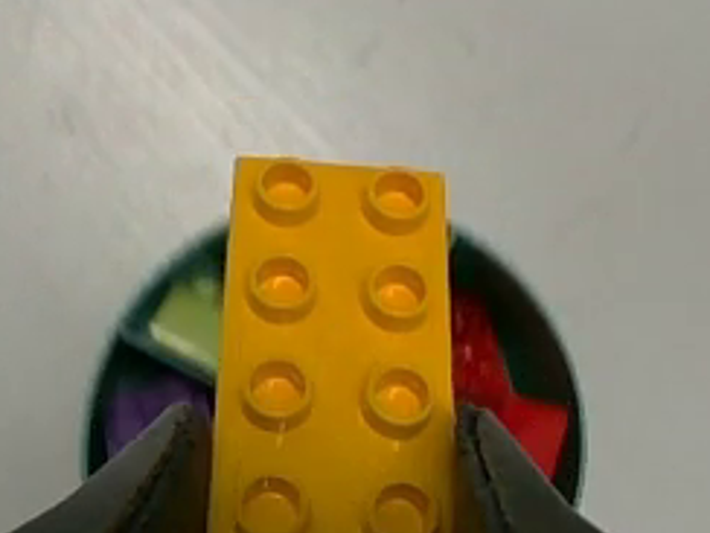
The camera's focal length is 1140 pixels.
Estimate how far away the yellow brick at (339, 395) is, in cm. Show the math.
Physical span ≈ 3.0 cm
Opposite edges: (220, 387), (452, 403)
Span in pixels = sqrt((452 - 220)^2 + (403 - 387)^2) = 233 px
Depth = focal length * physical span / span in pixels = 1140 * 3.0 / 233 = 14.7 cm
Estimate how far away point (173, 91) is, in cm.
42.4
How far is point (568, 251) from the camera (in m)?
0.45
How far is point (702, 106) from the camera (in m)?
0.46
